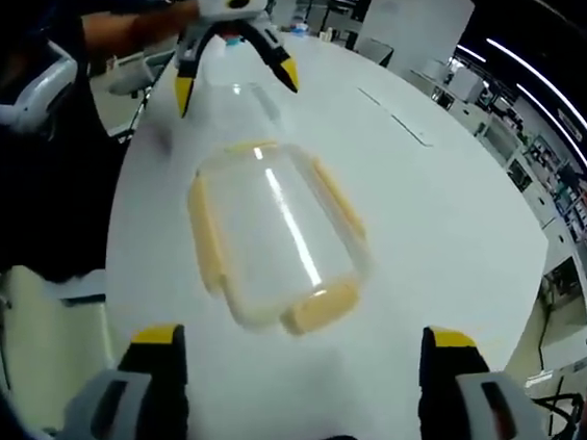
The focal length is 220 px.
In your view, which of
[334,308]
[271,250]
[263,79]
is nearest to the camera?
[334,308]

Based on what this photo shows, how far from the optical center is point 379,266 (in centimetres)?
21.0

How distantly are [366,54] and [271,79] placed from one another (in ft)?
5.658

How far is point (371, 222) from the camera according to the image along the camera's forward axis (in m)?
0.244

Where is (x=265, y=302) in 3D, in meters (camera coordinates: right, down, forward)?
(-0.023, 0.067, 0.170)

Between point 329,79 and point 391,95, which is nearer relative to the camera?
point 329,79

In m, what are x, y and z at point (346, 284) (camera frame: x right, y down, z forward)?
(0.048, 0.059, 0.191)

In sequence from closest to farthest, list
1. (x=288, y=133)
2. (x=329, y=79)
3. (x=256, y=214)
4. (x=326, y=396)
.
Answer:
(x=326, y=396), (x=256, y=214), (x=288, y=133), (x=329, y=79)

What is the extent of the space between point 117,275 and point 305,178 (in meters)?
0.236

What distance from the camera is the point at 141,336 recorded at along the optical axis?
0.071 m

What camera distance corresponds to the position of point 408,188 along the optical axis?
0.302 metres

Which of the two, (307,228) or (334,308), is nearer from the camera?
(334,308)

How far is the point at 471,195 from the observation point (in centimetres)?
35.7

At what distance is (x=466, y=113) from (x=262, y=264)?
102.28 inches

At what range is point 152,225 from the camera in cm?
19.1

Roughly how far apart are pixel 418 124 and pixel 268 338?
2.084ft

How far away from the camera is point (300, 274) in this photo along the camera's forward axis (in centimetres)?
19.0

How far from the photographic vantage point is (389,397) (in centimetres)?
13.0

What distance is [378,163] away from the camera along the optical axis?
321 millimetres

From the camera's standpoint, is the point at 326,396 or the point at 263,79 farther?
the point at 263,79

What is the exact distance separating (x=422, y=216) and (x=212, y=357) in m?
0.298

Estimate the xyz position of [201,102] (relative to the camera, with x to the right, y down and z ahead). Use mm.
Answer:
(-179, -231, 356)

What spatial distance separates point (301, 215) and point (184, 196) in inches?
5.11
